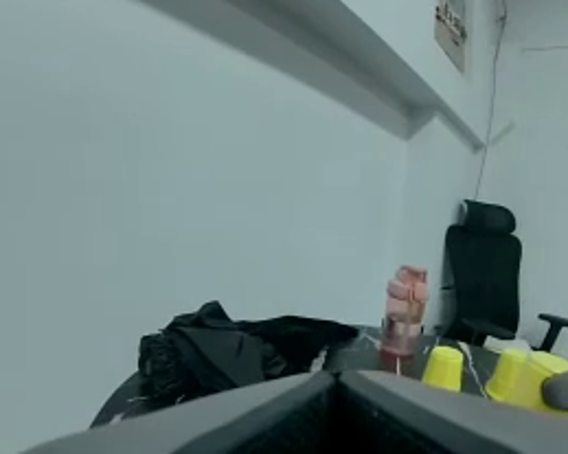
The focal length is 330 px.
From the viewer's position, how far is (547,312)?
54.72 inches

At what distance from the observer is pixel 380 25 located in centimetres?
76.8

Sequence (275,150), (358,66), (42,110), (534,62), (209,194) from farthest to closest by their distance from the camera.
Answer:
(534,62), (358,66), (275,150), (209,194), (42,110)

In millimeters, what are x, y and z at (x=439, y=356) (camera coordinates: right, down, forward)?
(226, 196, 442)

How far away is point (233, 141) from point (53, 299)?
1.552 ft

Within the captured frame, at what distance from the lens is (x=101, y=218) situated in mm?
561

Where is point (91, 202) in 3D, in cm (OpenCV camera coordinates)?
(-33.8, -3.8, 54.4)

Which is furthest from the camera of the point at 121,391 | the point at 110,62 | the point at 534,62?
the point at 534,62

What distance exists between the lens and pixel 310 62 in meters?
0.84

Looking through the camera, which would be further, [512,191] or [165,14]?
[512,191]

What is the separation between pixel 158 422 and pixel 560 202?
6.346 ft

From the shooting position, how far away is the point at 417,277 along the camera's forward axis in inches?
23.26

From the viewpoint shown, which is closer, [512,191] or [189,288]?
[189,288]

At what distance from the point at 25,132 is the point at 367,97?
95.6 centimetres

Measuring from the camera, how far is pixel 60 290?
52.7 cm

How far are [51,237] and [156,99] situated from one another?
310 mm

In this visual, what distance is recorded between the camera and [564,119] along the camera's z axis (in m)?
1.32

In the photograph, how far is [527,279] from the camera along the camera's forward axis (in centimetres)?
146.9

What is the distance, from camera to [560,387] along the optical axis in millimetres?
165

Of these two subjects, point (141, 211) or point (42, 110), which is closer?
point (42, 110)

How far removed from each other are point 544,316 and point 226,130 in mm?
1628

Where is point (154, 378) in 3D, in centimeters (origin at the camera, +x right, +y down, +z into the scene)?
(-16.3, 18.9, 38.8)

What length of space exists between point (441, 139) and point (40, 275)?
1.40m
